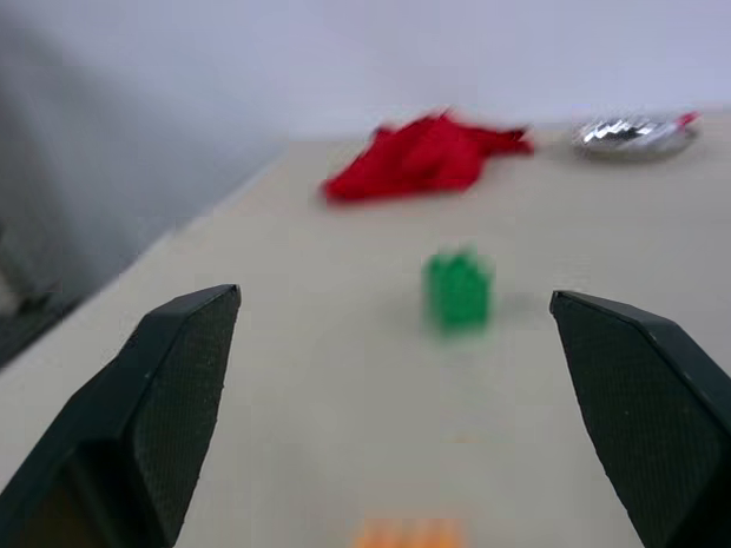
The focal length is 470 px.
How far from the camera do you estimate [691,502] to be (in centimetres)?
6.2

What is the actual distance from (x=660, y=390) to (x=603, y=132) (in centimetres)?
59.9

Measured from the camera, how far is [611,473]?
7.9cm

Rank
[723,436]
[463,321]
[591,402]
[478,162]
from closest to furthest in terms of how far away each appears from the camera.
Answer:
[723,436] < [591,402] < [463,321] < [478,162]

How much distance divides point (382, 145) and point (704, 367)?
0.500 meters

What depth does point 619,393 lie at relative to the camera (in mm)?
78

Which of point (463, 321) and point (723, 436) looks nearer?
point (723, 436)

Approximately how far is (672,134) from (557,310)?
0.560 meters

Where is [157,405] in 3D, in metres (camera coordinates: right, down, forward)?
(-0.028, 0.018, 0.063)

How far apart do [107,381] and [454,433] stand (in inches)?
7.21

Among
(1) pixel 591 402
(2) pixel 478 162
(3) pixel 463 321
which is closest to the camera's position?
(1) pixel 591 402

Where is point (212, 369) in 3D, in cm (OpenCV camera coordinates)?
(-2.8, 1.8, 8.5)

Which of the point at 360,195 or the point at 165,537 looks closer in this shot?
the point at 165,537

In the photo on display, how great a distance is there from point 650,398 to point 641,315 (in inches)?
0.64

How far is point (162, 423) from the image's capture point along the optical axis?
0.210ft

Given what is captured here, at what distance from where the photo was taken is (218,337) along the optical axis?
0.090 metres

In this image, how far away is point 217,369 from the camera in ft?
0.291

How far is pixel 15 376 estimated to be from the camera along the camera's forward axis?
0.988 feet

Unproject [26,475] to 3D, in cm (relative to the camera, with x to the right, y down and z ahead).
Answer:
(-4.0, 2.4, 5.3)

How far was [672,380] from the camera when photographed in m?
0.066

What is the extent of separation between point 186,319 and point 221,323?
1.7cm

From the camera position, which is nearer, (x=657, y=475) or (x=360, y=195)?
(x=657, y=475)

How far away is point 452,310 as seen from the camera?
0.293 m
